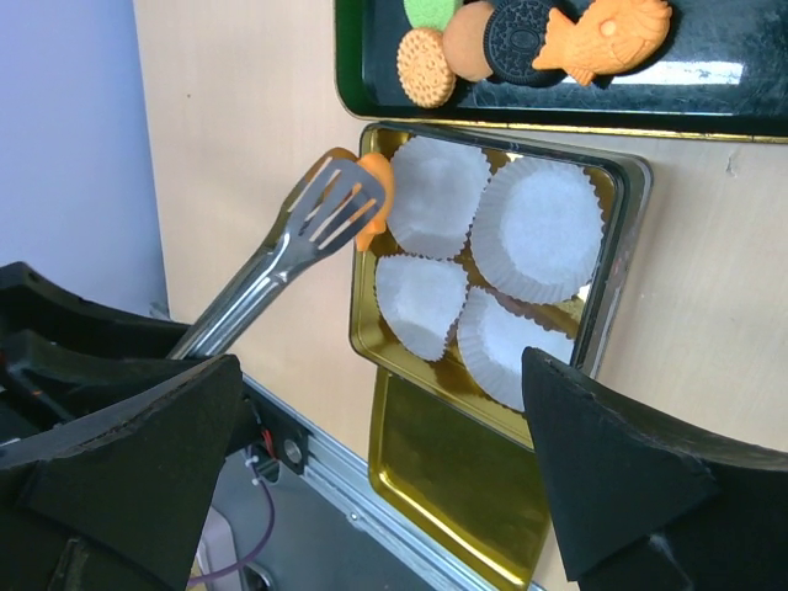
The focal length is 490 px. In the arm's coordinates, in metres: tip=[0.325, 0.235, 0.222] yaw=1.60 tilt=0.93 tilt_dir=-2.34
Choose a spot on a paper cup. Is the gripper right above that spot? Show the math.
Paper cup: at (537, 222)
Spot straight below the gripper: (593, 273)
Gap right in the picture ≈ -0.043 m
Gap up in the picture ≈ 0.023 m
Picture right, in the arm's axes = (cos(yaw), sin(yaw)) = (cos(1.60), sin(1.60)) = (-0.029, 1.000)
Picture up, in the arm's axes = (-sin(yaw), cos(yaw)) = (-1.000, -0.029)
Move = gap right × picture right + gap up × picture up = -0.043 × (-0.029, 1.000) + 0.023 × (-1.000, -0.029) = (-0.022, -0.044) m
Goal = tip + move = (0.325, 0.235) + (-0.022, -0.044) = (0.303, 0.191) m
Distance to move = √((-0.022)² + (-0.044)²) = 0.049 m
Lined up (within 0.02 m)? 0.049 ≥ 0.02, so no
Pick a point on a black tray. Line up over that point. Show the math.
Black tray: at (715, 83)
Spot straight below the gripper: (593, 273)
Gap right in the picture ≈ 0.043 m
Gap up in the picture ≈ 0.095 m
Picture right, in the arm's axes = (cos(yaw), sin(yaw)) = (cos(1.60), sin(1.60)) = (-0.029, 1.000)
Picture up, in the arm's axes = (-sin(yaw), cos(yaw)) = (-1.000, -0.029)
Move = gap right × picture right + gap up × picture up = 0.043 × (-0.029, 1.000) + 0.095 × (-1.000, -0.029) = (-0.096, 0.040) m
Goal = tip + move = (0.325, 0.235) + (-0.096, 0.040) = (0.229, 0.275) m
Distance to move = √((-0.096)² + 0.040²) = 0.104 m
Lined up before moving (within 0.02 m)? 0.104 ≥ 0.02, so no
